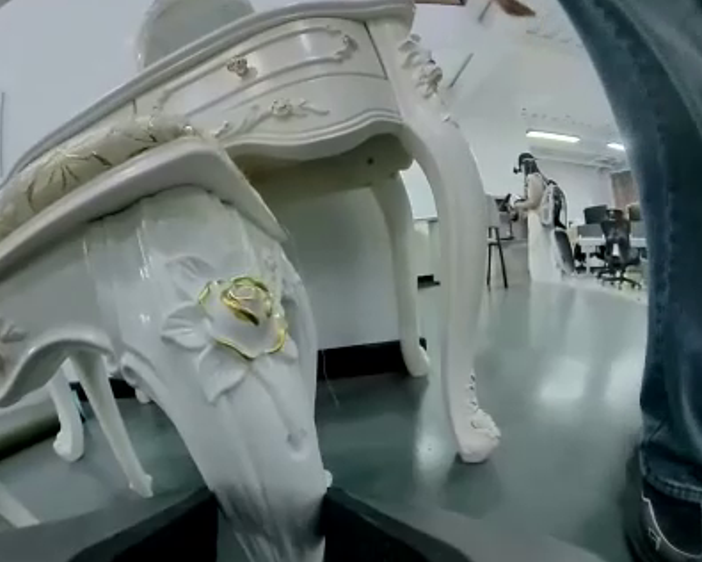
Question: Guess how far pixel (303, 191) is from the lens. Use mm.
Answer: 721 millimeters

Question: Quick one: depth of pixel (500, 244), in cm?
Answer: 263.6 centimeters

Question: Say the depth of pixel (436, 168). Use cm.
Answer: 39.5 centimeters

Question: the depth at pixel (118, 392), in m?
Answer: 0.767 meters

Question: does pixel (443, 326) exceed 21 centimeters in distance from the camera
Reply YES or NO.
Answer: YES

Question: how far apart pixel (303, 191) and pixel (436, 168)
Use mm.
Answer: 413 millimeters

